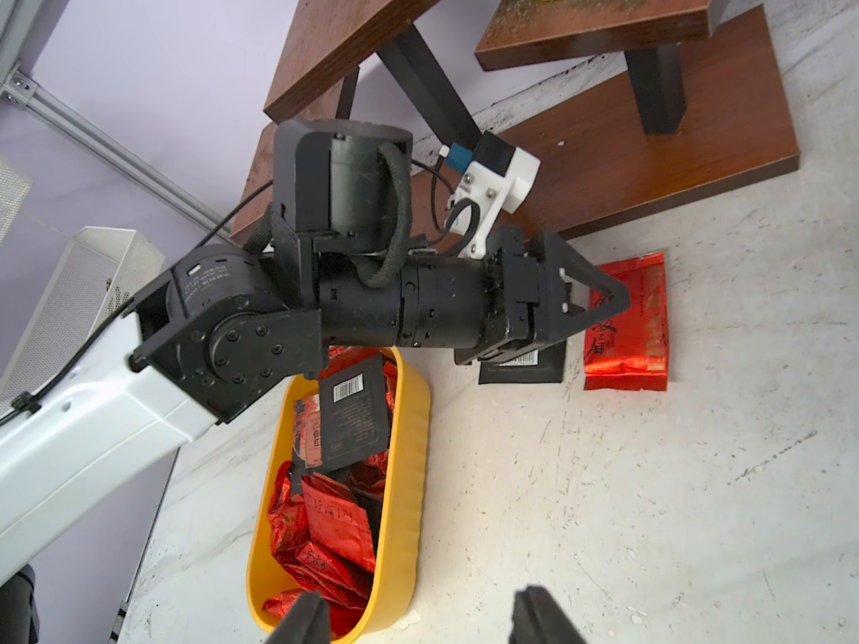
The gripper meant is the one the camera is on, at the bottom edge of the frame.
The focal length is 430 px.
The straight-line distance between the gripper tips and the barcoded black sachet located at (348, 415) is 30.9 centimeters.
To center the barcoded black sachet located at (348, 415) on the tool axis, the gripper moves 6.6 centimeters to the left and 12.7 centimeters down.
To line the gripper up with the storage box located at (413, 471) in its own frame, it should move 0.6 centimeters to the left and 15.6 centimeters down.
